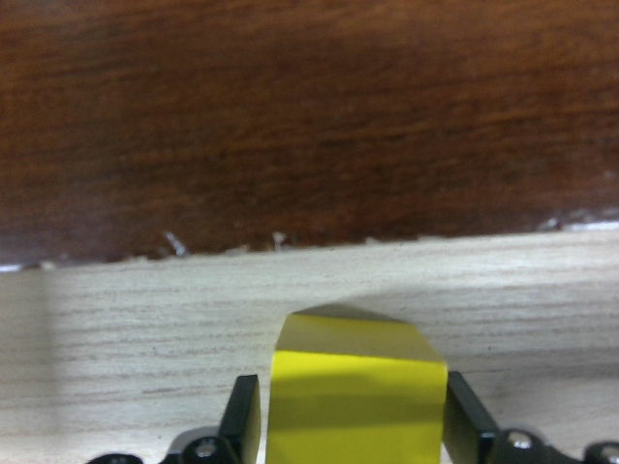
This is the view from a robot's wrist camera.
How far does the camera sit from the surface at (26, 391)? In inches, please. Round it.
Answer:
7 in.
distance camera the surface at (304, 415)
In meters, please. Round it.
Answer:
0.13 m.
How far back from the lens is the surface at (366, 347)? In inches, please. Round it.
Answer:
5 in.
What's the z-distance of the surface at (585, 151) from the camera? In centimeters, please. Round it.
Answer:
9 cm.
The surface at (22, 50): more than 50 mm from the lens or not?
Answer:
Yes.
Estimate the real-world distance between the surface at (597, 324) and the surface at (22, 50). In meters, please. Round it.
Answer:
0.20 m.
